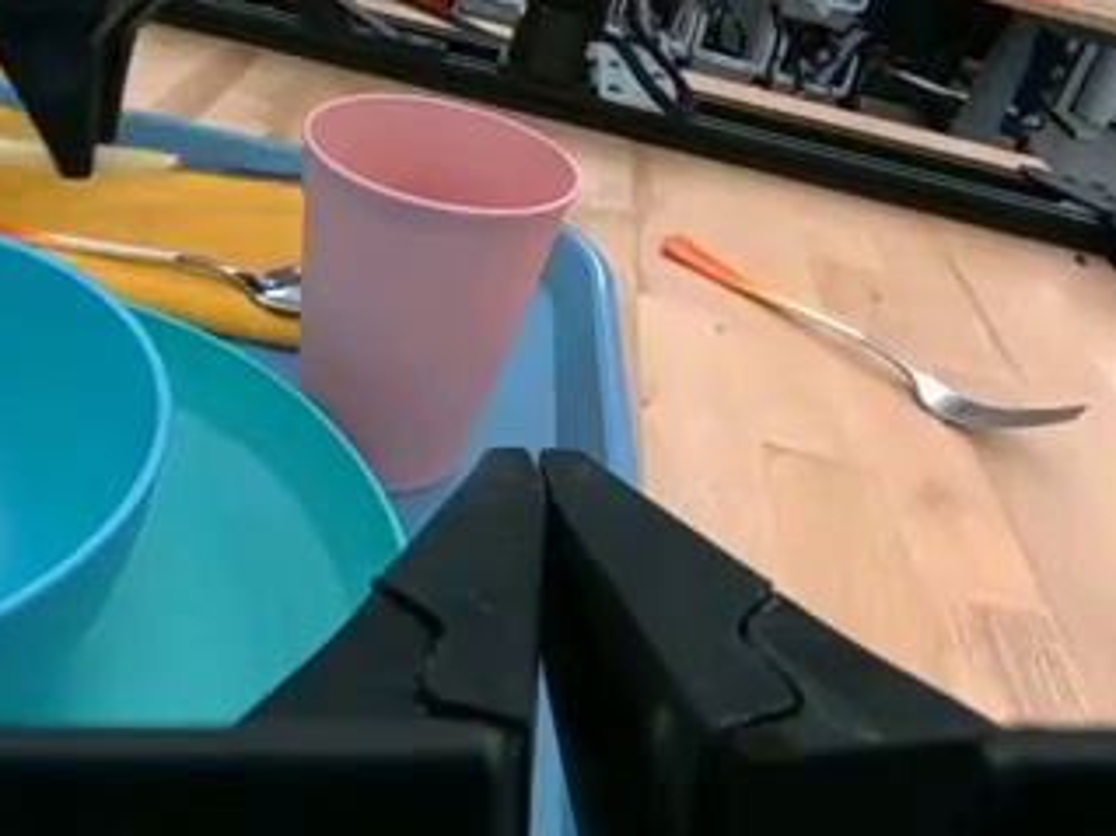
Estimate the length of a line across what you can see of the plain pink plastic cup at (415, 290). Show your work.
Actual size ≈ 6.5 cm
Edge pixels: (304, 243), (514, 332)
Size in the image = √((514 − 304)² + (332 − 243)²) = 228 px
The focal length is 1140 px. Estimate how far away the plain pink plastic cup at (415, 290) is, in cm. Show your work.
Depth = focal length × actual size ÷ size in the image = 1140 × 6.5 ÷ 228 = 32.5 cm
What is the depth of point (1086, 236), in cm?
68.8
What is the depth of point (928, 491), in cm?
42.5
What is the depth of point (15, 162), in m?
0.457
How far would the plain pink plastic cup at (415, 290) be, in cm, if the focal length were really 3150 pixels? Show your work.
Depth = focal length × actual size ÷ size in the image = 3150 × 6.5 ÷ 228 = 89.8 cm
